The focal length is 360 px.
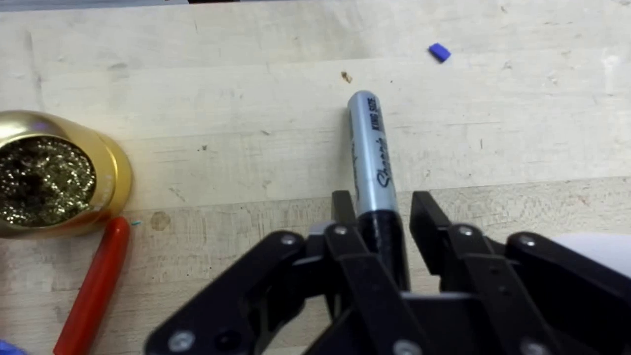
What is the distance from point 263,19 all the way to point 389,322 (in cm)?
22.3

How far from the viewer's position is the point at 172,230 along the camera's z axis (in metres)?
0.230

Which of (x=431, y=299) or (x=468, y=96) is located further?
(x=468, y=96)

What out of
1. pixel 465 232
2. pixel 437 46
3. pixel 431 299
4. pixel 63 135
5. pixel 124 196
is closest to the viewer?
pixel 431 299

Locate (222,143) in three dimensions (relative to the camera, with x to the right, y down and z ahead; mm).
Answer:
(-62, -23, 236)

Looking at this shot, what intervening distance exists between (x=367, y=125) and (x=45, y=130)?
0.163 meters

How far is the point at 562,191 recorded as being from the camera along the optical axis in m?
0.243

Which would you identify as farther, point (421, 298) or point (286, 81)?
point (286, 81)

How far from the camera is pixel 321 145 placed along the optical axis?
0.783 feet

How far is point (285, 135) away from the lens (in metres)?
0.238

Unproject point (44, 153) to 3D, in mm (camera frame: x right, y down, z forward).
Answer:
(-136, -13, 180)

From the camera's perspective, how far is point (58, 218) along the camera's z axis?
18.5 cm

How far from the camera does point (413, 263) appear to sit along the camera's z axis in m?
0.235

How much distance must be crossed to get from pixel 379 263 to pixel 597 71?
0.825ft

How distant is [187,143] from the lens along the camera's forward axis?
23.5 centimetres

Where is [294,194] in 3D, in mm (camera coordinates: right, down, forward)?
(-15, 11, 235)

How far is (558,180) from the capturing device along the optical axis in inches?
9.59

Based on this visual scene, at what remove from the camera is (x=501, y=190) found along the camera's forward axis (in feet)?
0.792

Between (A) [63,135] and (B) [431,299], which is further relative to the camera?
(A) [63,135]

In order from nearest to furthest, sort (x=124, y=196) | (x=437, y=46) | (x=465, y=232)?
(x=465, y=232), (x=124, y=196), (x=437, y=46)

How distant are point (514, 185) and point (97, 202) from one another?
256 millimetres

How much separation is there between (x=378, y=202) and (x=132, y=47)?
0.628 ft

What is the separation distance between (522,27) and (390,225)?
186 millimetres
